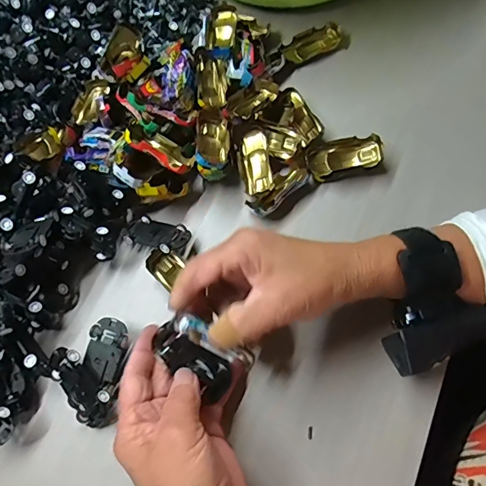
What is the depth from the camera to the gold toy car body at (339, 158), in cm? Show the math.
Opposite edges: (306, 166), (382, 145)
Actual size parallel to the image plane ≈ 7.1 cm
Size in pixels = √((382 − 306)² + (166 − 145)²) = 79 px
Focal length ≈ 420 px
Distance = focal length × actual size / size in pixels = 420 × 7.1 / 79 = 37.7 cm
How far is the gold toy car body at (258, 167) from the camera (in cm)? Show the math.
Opposite edges: (249, 132), (259, 194)
Actual size parallel to the image plane ≈ 5.8 cm
Size in pixels = √((259 − 249)² + (194 − 132)²) = 63 px
Distance = focal length × actual size / size in pixels = 420 × 5.8 / 63 = 38.7 cm
